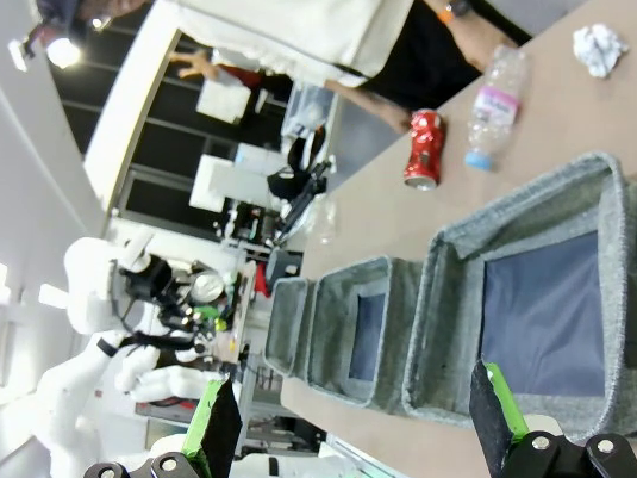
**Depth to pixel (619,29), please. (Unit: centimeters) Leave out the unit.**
35.7

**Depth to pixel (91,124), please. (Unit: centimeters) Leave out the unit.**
443.0

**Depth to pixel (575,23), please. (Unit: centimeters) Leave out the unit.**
42.5

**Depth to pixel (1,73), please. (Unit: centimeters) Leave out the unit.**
201.6

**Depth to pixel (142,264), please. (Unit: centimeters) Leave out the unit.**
68.6

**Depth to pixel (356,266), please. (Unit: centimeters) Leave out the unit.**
71.0

